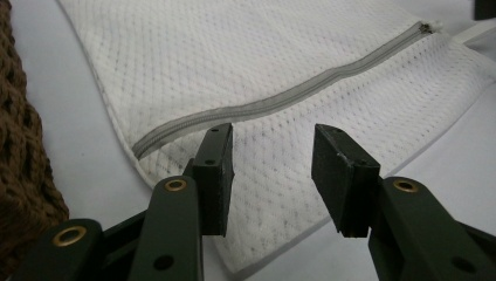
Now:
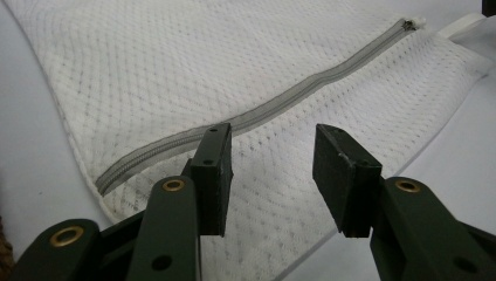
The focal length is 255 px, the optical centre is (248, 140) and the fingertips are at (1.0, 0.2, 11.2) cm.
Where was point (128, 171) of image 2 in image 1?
[162, 139]
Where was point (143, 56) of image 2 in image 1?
[174, 41]
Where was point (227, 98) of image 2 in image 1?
[251, 84]
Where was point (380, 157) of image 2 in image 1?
[390, 147]
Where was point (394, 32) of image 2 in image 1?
[411, 34]
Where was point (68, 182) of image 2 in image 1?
[107, 146]
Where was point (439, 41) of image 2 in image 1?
[454, 45]
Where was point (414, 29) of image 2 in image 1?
[431, 33]
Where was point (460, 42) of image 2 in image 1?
[474, 48]
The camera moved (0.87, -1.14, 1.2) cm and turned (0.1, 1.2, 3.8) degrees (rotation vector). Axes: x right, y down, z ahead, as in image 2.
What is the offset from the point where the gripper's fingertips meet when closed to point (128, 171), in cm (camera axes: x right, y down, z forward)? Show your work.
Match in image 1: (162, 139)
Lens distortion: small
With the camera's turn undone = (162, 139) rotated by (-0.1, -1.2, -3.8) degrees = (156, 145)
Disparity in x = 156 - 128 = 28 px
Pixels from centre = 156 - 248 = -92 px
Depth = (focal length * move right - pixels from centre * move ahead) / disparity = (255 * 0.87 - (-92) * 1.2) / 28 = (221.85 - (-110.4)) / 28 = 332.25 / 28 = 11.9 cm
Right of the camera = (x - centre x) * depth / focal length = (128 - 248) * 11.9 / 255 = -5.6 cm
Down from the camera = (y - centre y) * depth / focal length = (171 - 140) * 11.9 / 255 = 1.4 cm
From the fingertips = (right, down, depth) - fingertips = (-5.6, 1.4, 11.9) - (1.0, 0.2, 11.2) = (-6.6, 1.2, 0.7) cm
Between the fingers? no
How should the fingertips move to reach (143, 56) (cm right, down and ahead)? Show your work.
Match in image 1: (174, 41)
Lens distortion: small
With the camera's turn undone = (174, 41) rotated by (-0.1, -1.2, -3.8) degrees = (162, 46)
Disparity in x = 162 - 143 = 19 px
Pixels from centre = 162 - 248 = -86 px
Depth = (focal length * move right - pixels from centre * move ahead) / disparity = (255 * 0.87 - (-86) * 1.2) / 19 = (221.85 - (-103.2)) / 19 = 325.05 / 19 = 17.1 cm
Right of the camera = (x - centre x) * depth / focal length = (143 - 248) * 17.1 / 255 = -7.0 cm
Down from the camera = (y - centre y) * depth / focal length = (56 - 140) * 17.1 / 255 = -5.6 cm
From the fingertips = (right, down, depth) - fingertips = (-7.0, -5.6, 17.1) - (1.0, 0.2, 11.2) = (-8.0, -5.8, 5.9) cm
Between the fingers? no
